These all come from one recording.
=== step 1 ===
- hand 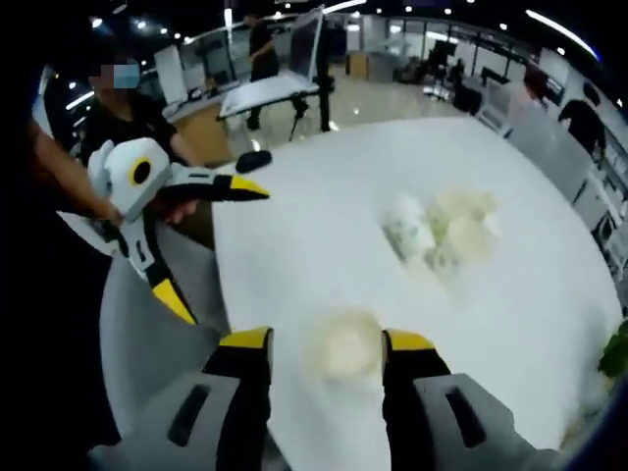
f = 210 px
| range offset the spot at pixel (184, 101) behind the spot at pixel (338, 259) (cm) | 118 |
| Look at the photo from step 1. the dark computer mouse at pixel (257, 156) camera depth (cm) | 48 |
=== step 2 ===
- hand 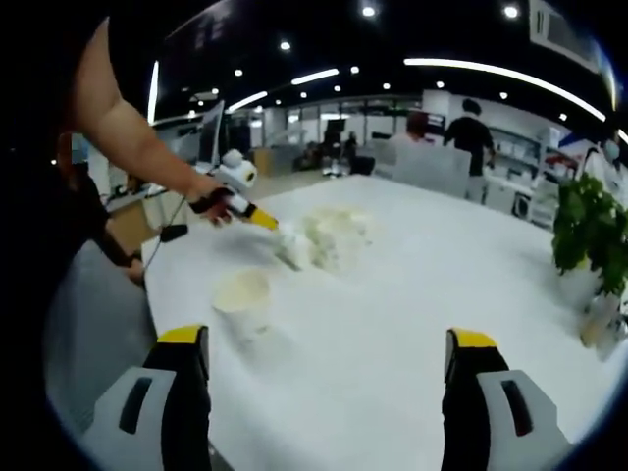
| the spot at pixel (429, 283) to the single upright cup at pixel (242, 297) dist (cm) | 32 |
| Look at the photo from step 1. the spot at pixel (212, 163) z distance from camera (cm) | 87 |
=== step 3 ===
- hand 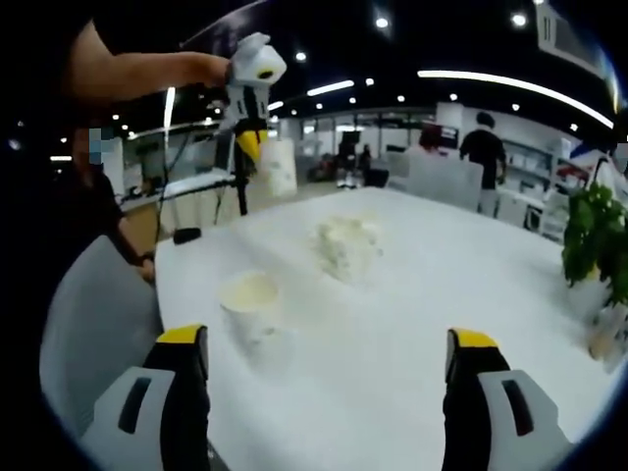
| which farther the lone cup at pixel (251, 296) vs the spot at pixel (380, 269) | spot at pixel (380, 269) |
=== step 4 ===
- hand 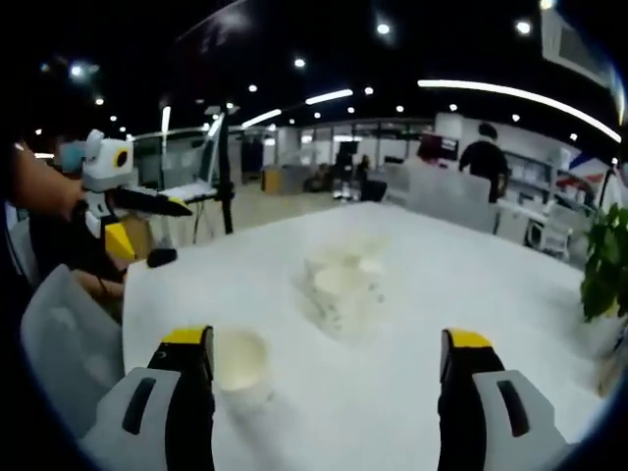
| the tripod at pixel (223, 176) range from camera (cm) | 69 |
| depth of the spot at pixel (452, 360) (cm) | 7 |
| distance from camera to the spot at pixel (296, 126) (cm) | 526 |
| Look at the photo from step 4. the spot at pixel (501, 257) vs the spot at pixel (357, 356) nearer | spot at pixel (357, 356) |
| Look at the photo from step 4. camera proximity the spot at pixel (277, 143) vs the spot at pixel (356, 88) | spot at pixel (356, 88) |
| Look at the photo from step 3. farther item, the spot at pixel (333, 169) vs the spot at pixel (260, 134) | spot at pixel (333, 169) |
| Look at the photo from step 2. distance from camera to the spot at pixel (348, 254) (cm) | 37 |
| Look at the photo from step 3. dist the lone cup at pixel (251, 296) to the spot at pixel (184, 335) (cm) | 14 |
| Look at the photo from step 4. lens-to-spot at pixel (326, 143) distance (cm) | 538 |
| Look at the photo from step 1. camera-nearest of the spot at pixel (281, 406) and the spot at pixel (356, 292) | spot at pixel (281, 406) |
